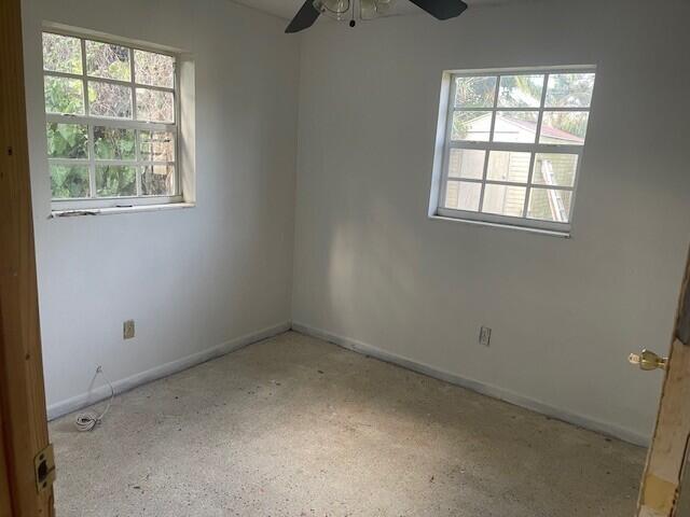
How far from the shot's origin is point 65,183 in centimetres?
253

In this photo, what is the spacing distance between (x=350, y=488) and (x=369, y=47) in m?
2.68

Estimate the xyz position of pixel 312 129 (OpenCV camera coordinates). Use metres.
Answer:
(-0.25, -0.96, 3.63)

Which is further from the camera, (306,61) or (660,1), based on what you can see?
(306,61)

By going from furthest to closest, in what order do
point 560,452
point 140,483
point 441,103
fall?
point 441,103, point 560,452, point 140,483

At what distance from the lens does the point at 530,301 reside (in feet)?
9.48

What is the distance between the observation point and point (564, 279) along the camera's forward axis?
9.05ft

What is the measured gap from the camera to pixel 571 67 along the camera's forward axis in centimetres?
261

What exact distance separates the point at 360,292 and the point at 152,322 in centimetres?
144

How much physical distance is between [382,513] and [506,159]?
2.08 metres

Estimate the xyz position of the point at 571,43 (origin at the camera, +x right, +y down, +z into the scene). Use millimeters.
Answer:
(1193, -1131, 2559)

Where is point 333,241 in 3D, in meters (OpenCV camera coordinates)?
(-0.09, -0.13, 3.68)

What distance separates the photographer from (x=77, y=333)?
261 cm

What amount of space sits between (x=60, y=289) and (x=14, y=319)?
2.21m

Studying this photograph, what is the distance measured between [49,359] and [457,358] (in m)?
2.38

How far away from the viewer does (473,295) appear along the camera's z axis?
10.1ft

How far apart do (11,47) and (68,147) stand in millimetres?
2296

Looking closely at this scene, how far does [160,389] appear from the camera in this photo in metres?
2.93

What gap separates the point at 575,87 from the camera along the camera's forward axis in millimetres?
2695

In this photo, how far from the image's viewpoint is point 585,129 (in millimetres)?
2643

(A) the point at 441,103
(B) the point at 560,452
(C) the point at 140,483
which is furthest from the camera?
(A) the point at 441,103

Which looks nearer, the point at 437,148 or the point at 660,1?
the point at 660,1
